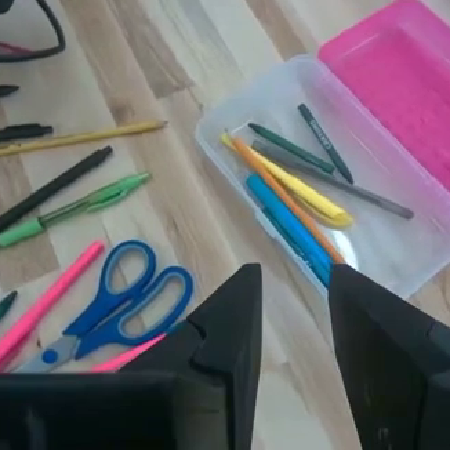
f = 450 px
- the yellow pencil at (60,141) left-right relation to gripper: left
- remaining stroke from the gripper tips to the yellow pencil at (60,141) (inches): 11.7
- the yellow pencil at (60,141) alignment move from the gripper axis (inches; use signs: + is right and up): -7.2, -1.2
